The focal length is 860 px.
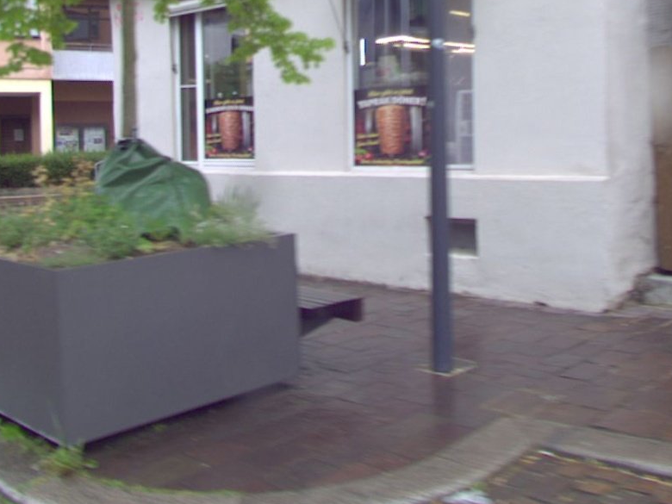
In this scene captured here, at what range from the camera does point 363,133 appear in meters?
8.43

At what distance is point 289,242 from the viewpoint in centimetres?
494

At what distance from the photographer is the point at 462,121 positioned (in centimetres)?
775

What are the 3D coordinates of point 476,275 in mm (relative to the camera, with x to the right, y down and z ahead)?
(1198, 183, 7410)

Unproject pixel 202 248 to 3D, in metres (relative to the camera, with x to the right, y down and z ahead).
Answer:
(-0.72, -0.02, 4.65)

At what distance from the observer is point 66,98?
3146cm

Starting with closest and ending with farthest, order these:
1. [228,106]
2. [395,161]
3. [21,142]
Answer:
[395,161], [228,106], [21,142]

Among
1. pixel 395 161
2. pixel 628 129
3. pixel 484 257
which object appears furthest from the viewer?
pixel 395 161

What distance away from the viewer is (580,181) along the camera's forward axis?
6670 millimetres

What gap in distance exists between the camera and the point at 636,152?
6748mm

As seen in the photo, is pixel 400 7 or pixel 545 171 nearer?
pixel 545 171

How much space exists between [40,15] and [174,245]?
2637cm

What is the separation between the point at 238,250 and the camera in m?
4.73

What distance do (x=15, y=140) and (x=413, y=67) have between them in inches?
1054

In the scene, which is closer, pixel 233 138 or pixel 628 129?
pixel 628 129

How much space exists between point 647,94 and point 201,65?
531 centimetres

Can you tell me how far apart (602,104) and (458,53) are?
1.49 meters

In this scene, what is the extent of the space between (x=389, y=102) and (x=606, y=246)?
8.42 ft

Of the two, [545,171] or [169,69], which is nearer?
[545,171]

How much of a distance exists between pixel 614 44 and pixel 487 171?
1.49 metres

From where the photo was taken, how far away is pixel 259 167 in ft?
30.8

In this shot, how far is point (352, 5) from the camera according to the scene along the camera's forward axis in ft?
27.4

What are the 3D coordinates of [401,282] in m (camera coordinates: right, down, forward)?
(0.61, 0.26, 8.02)
